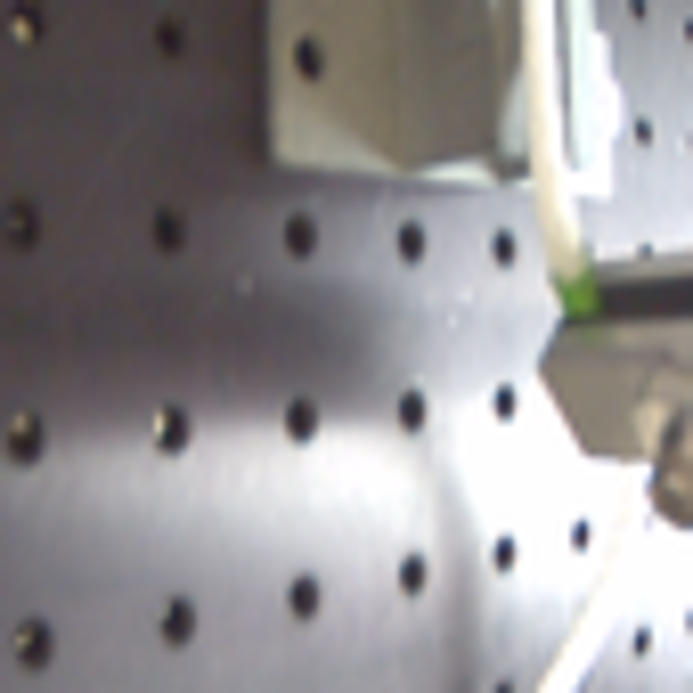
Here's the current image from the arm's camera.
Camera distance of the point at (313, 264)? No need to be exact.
6 in.
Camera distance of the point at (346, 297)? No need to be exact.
6 in.
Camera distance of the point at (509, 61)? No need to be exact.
6 in.
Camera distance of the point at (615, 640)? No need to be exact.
8 in.
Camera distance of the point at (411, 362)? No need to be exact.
6 in.
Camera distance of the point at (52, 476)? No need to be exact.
5 in.
